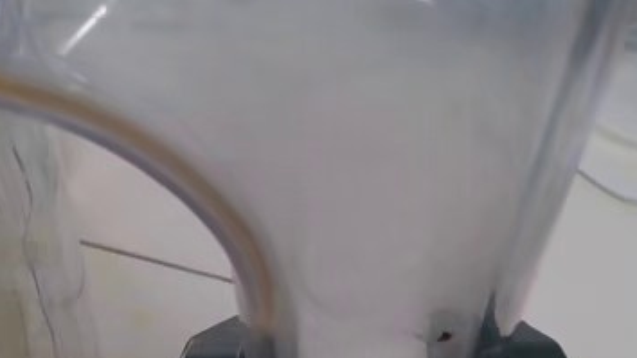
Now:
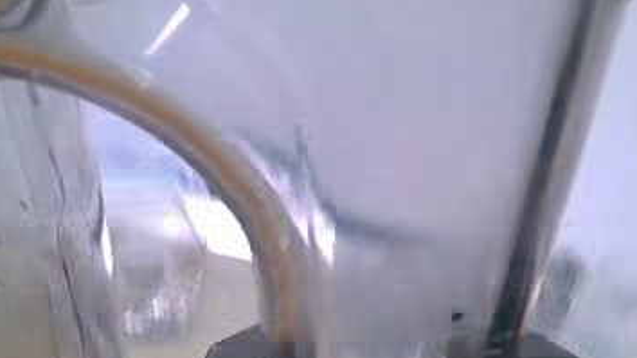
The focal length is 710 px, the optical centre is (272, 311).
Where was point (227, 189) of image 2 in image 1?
moved
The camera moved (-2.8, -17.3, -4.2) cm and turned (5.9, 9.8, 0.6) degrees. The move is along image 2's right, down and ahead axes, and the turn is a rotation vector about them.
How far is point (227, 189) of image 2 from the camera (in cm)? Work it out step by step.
Match in image 1: it moved, so can't triangulate
Depth ≈ 7.5 cm
